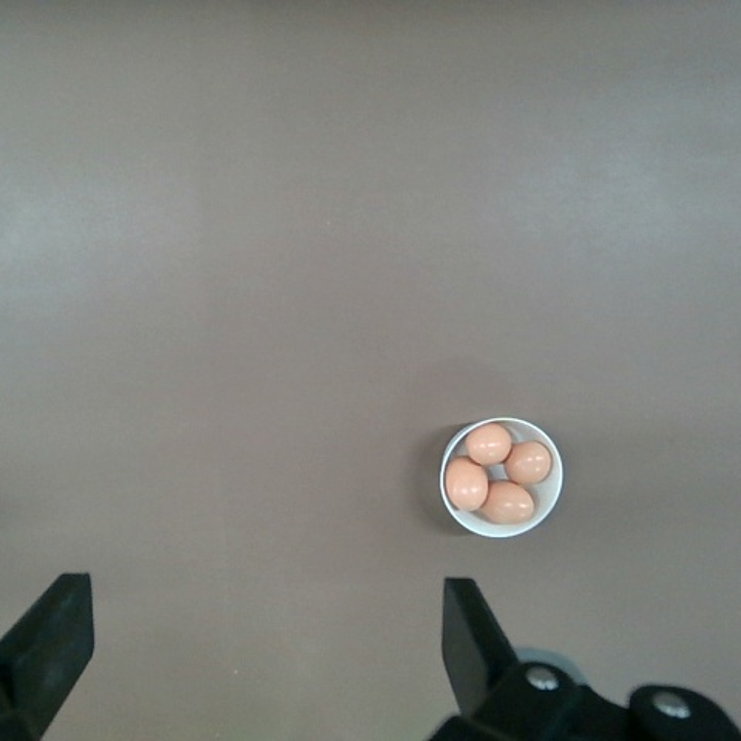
Is the measured width of the brown egg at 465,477 above 6 cm? True or false?
Answer: false
i want the bowl at 522,431 where the brown egg at 465,477 is. how far left/right, up/down and forward/back in camera terms? In centimeters, please. A rough figure will do.
Answer: left 6 cm / down 4 cm / back 2 cm
